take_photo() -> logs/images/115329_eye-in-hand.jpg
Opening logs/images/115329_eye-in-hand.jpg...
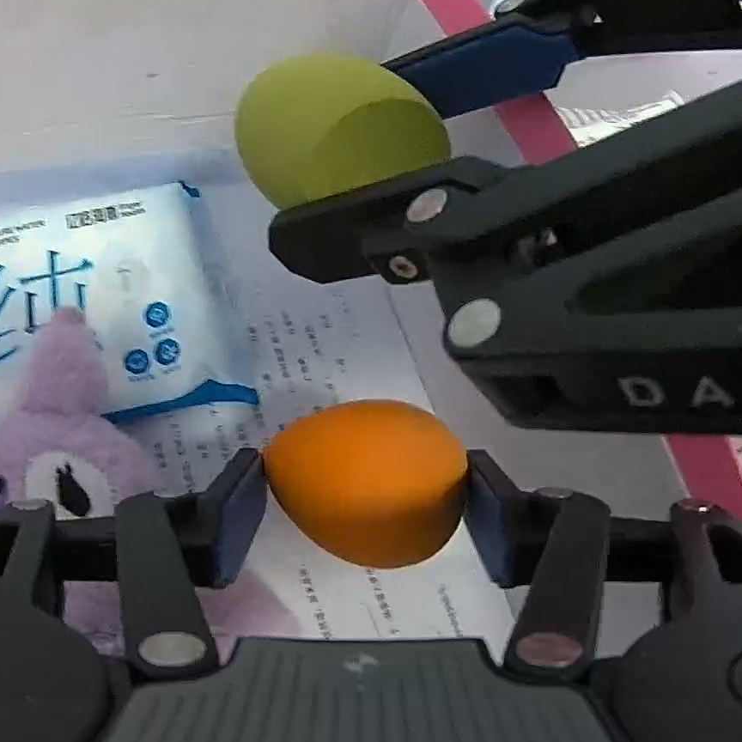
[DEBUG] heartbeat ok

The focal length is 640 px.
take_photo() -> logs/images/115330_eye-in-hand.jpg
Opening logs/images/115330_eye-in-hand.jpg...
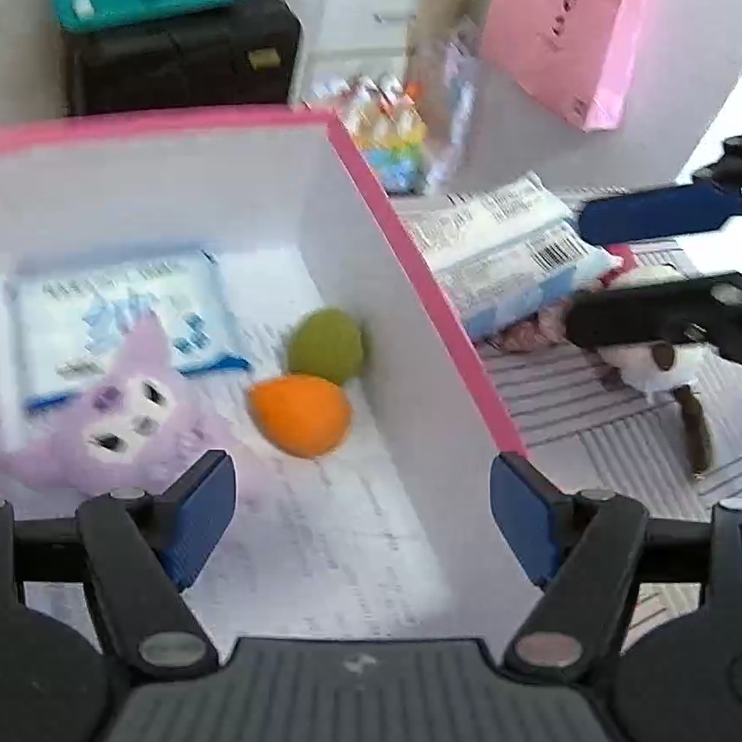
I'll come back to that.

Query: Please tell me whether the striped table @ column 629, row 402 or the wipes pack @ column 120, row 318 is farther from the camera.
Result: striped table
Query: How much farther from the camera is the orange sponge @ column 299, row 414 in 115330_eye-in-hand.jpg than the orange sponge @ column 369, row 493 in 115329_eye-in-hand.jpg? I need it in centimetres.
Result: 17.8
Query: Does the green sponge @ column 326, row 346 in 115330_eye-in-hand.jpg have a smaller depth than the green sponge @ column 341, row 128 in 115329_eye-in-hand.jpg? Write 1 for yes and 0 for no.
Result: 0
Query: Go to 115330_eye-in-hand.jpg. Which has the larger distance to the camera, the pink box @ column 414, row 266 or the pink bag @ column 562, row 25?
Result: pink bag
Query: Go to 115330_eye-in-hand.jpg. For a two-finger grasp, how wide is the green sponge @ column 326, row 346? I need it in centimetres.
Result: 4.2
